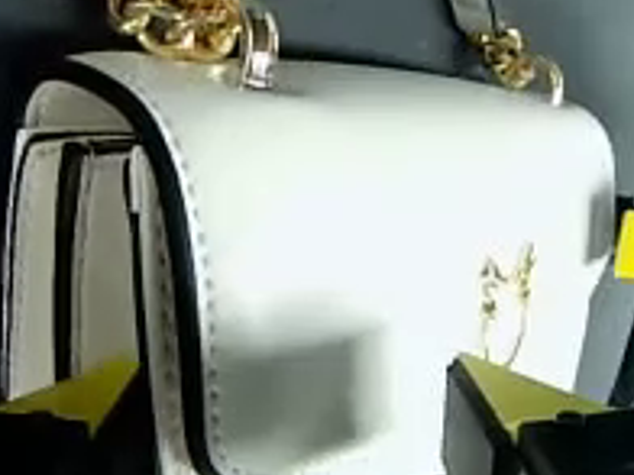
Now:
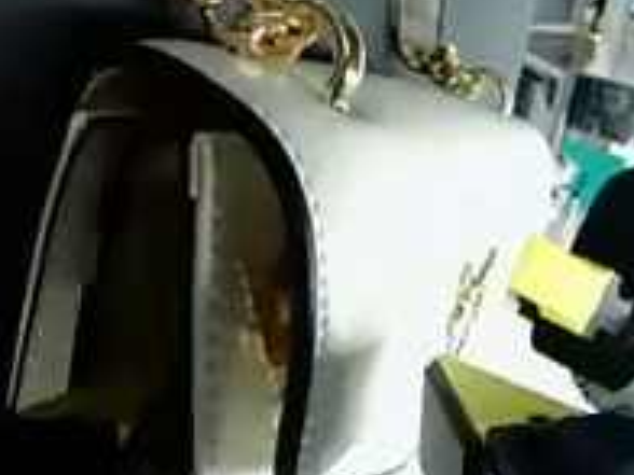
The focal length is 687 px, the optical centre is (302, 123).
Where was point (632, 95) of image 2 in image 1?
out of view
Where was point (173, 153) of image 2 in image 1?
moved
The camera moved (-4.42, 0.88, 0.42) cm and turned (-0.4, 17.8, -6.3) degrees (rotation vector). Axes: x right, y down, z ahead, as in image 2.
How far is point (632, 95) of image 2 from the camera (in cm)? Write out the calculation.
Same point in image 1: out of view, so can't triangulate
Depth: about 420.8 cm
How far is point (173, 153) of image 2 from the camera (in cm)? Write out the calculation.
Same point in image 1: it moved, so can't triangulate
Depth: about 10.2 cm
